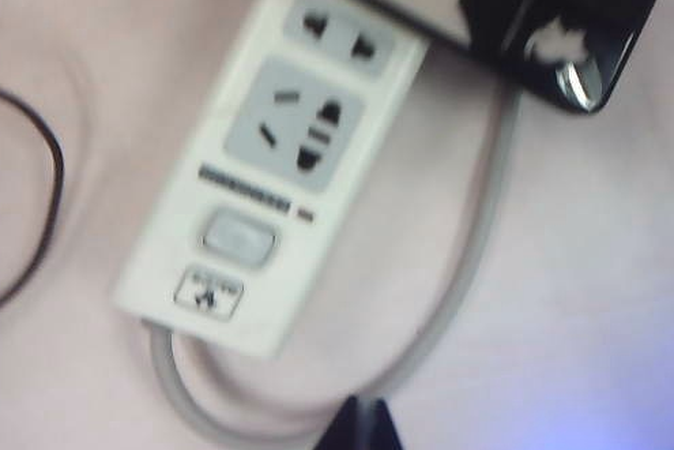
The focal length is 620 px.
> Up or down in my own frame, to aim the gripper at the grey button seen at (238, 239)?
down
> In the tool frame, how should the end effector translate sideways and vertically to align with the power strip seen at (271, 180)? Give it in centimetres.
4.0 centimetres left, then 2.0 centimetres down
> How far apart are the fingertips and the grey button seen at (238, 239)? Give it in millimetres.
111 millimetres
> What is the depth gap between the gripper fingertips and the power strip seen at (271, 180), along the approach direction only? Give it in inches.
4.0 inches
